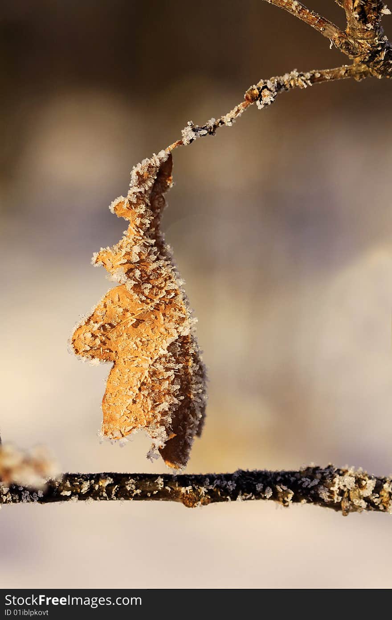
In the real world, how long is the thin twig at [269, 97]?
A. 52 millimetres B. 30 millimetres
A. 52 millimetres
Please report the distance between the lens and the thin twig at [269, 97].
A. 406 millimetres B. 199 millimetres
B. 199 millimetres
